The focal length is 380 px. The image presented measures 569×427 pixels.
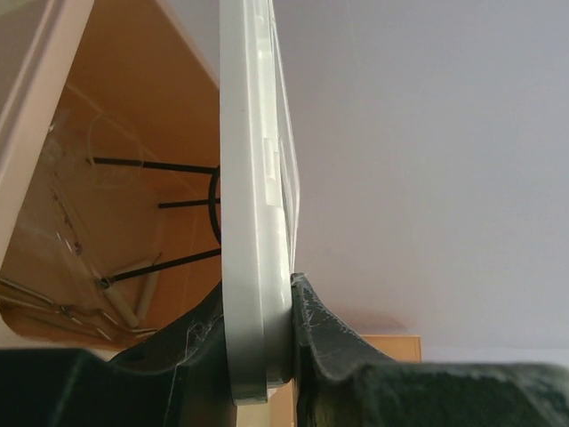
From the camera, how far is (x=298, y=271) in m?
0.83

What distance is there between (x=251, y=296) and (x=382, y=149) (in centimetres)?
48.5

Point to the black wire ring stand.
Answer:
(189,204)

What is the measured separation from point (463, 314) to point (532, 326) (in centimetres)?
15.6

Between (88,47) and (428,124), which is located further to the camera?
(428,124)

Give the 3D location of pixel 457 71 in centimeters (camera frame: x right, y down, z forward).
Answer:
(20.1, -16.5, 44.1)

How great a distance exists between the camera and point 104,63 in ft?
0.91

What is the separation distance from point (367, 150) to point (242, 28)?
45.0cm

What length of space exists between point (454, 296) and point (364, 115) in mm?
498

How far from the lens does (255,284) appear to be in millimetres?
96

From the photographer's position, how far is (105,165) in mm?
364

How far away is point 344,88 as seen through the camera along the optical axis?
48.1 centimetres

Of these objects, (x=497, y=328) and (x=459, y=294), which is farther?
(x=497, y=328)

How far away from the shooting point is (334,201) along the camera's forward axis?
640 millimetres

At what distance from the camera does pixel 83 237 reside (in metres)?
0.33

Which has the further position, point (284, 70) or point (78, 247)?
point (284, 70)

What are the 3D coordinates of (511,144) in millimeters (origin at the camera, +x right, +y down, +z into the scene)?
(301, -91, 501)

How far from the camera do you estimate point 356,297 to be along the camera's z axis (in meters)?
0.87
